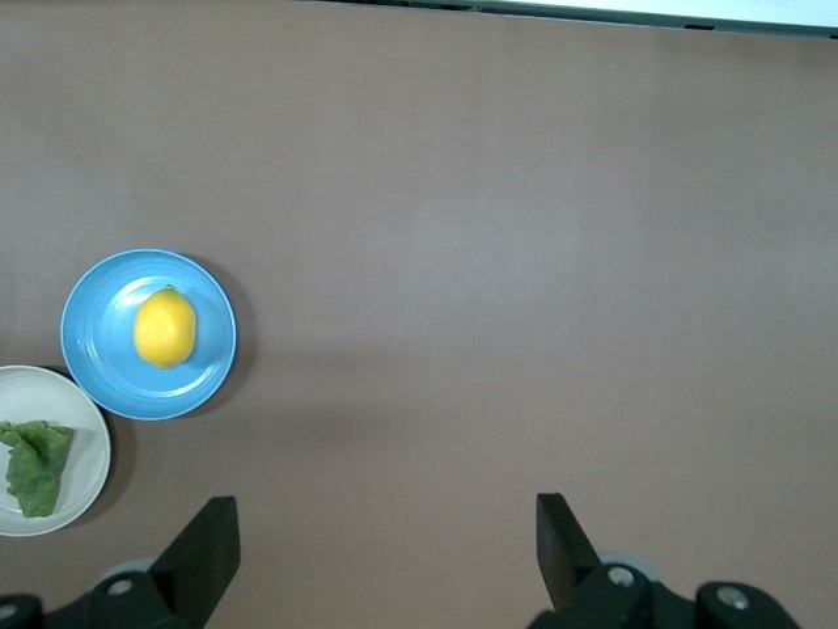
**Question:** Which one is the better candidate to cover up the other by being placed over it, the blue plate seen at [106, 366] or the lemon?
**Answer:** the blue plate

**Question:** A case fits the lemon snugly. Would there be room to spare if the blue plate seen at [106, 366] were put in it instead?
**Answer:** no

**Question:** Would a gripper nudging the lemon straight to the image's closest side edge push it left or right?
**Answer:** left

